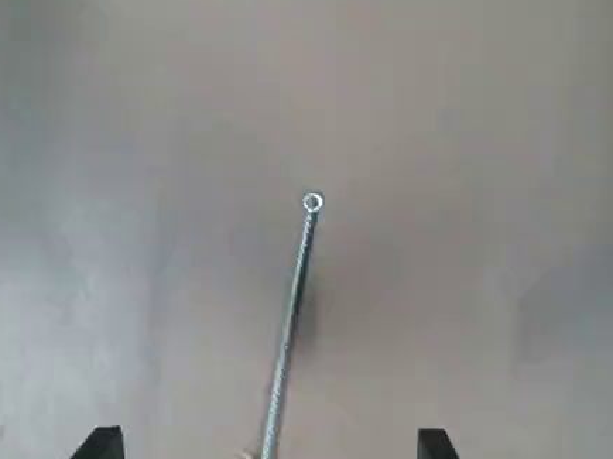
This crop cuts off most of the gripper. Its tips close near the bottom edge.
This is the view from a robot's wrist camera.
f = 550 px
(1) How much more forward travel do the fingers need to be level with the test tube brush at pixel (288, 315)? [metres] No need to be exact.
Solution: 0.05 metres.
